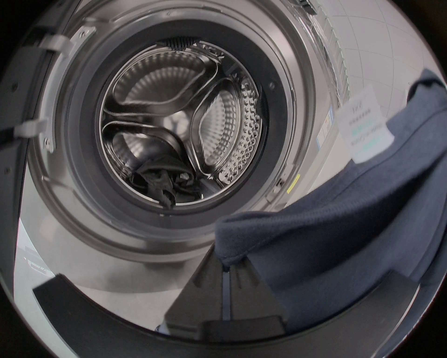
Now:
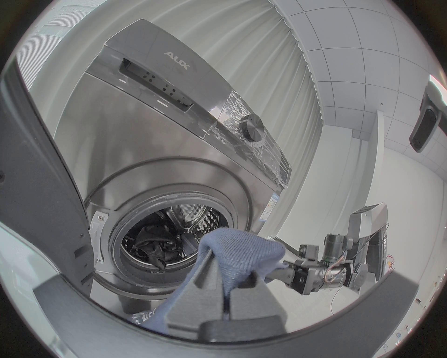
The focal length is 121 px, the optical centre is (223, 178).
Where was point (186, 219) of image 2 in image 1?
[208, 161]
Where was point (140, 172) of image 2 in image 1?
out of view
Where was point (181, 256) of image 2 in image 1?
[198, 197]
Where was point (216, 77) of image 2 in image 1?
out of view
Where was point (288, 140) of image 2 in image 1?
hidden
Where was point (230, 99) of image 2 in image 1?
out of view
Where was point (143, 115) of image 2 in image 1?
out of view
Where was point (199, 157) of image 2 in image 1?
out of view
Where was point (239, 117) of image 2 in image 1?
out of view
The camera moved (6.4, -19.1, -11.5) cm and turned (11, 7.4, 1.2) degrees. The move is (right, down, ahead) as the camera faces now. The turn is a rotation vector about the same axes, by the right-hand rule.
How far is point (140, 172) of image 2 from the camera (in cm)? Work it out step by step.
Match in image 1: out of view, so can't triangulate
Depth by eye ≈ 16.1 cm
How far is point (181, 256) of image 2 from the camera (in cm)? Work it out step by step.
Match in image 1: (198, 197)
Lens distortion: too large to triangulate
Depth by eye ≈ 41.5 cm
